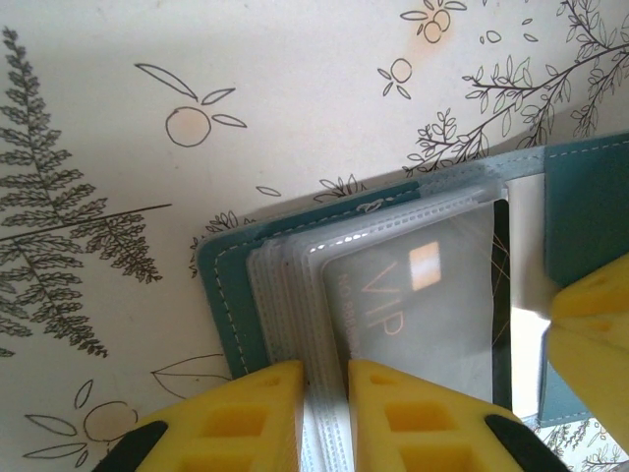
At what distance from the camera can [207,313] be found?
88mm

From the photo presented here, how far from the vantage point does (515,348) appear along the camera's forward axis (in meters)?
0.12

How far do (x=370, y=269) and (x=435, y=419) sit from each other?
3.3 cm

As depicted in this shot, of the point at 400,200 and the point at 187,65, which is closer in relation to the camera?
the point at 187,65

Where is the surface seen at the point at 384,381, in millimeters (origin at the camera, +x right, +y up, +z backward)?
(14, -30, -78)

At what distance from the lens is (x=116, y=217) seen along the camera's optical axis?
0.247 feet

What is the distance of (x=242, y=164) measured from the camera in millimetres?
83

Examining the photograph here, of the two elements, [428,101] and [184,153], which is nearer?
[184,153]

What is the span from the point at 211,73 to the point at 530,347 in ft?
0.40

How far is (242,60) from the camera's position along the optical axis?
7.8cm

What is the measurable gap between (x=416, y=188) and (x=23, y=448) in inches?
4.12

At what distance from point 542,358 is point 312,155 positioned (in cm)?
10.5

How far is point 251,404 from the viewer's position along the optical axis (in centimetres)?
7.0

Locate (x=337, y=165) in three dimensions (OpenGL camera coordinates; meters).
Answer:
(0.005, 0.017, -0.092)

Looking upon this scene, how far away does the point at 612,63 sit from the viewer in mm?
123

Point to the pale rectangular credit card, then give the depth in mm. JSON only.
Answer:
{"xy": [413, 295], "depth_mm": 95}

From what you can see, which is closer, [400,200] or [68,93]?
[68,93]

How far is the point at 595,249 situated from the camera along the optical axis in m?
0.12
